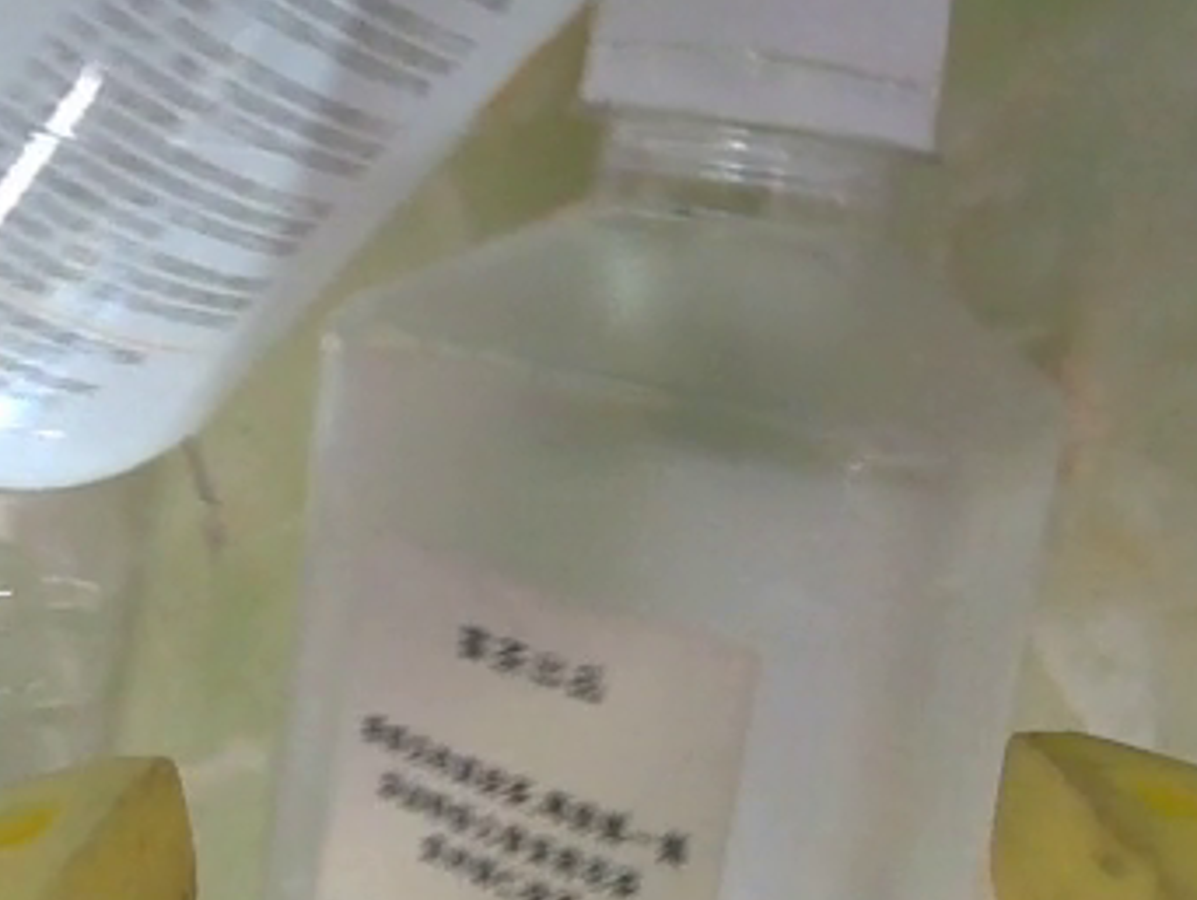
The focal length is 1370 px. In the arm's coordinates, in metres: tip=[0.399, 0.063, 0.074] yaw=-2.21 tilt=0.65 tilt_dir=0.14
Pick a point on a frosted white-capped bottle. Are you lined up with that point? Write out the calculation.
Frosted white-capped bottle: pixel (663, 488)
Going straight down, the gripper lands at: (615, 796)
Error right in the picture: about 0.004 m
Error up in the picture: about 0.022 m
Picture right, in the arm's axes = (cos(yaw), sin(yaw)) = (cos(-2.21), sin(-2.21)) = (-0.597, -0.803)
Picture up, in the arm's axes = (-sin(yaw), cos(yaw)) = (0.803, -0.597)
Move = error right * picture right + error up * picture up = 0.004 * (-0.597, -0.803) + 0.022 * (0.803, -0.597) = (0.015, -0.016) m
New position = tip + move = (0.399, 0.063) + (0.015, -0.016) = (0.414, 0.047) m
Distance to move = sqrt(0.015^2 + (-0.016)^2) = 0.022 m
Lined up (within 0.02 m)? 0.022 >= 0.02, so no
